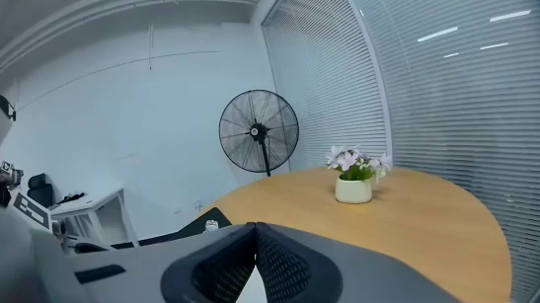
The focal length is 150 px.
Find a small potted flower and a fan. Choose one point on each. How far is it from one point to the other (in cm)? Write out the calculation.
Small potted flower: pixel (356, 167), depth ≈ 39.5 cm
Fan: pixel (258, 123), depth ≈ 138.9 cm
Gap in the image plane ≈ 40.2 cm
Depth gap = 138.9 - 39.5 = 99.4 cm
Distance = √(gap in the image plane² + depth gap²) = √(40.2² + 99.4²) = 107.2 cm
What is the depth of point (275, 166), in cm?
142.5
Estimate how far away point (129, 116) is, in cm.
130.0
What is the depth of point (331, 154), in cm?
48.8
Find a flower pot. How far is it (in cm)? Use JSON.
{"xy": [349, 191], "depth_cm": 42.1}
